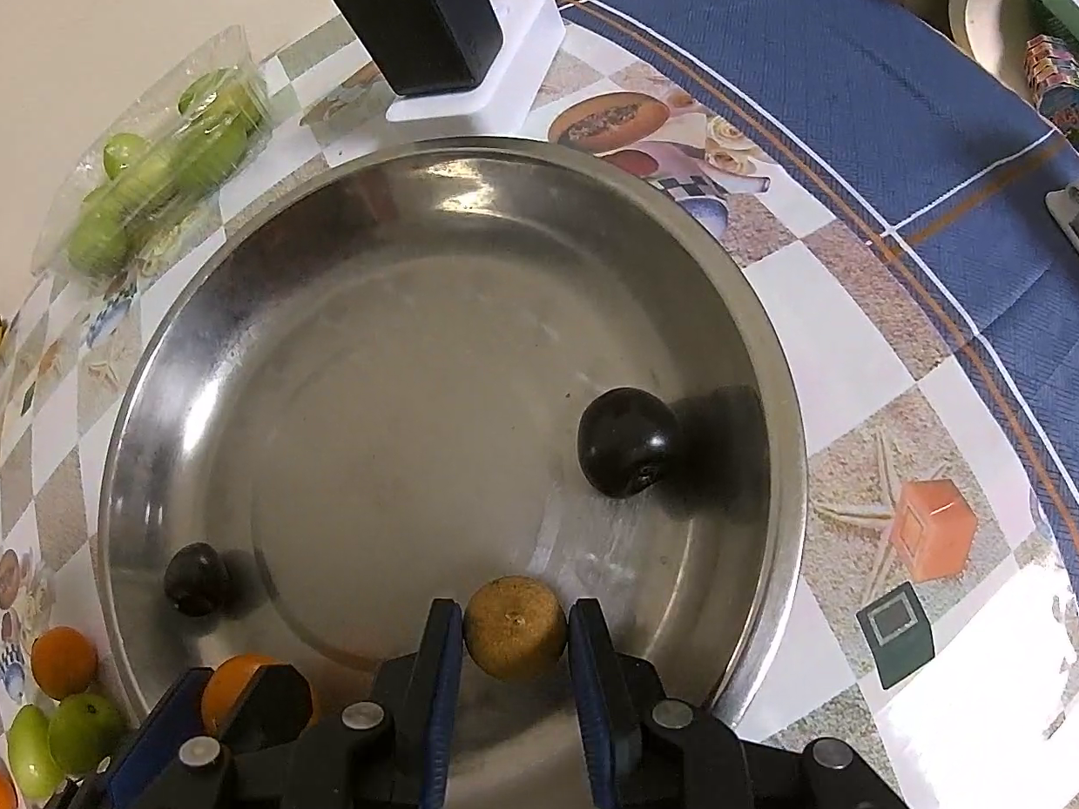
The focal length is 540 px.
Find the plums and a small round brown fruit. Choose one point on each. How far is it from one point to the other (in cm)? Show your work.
Plums: pixel (196, 577), depth: about 15.9 cm
Small round brown fruit: pixel (515, 629), depth: about 12.1 cm
Gap in the image plane: about 10.9 cm
Depth gap = 15.9 - 12.1 = 3.8 cm
Total distance = sqrt(gap in the image plane^2 + depth gap^2) = sqrt(10.9^2 + 3.8^2) = 11.5 cm
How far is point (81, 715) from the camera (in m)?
0.157
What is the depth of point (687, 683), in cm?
11.1
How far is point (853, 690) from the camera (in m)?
0.114
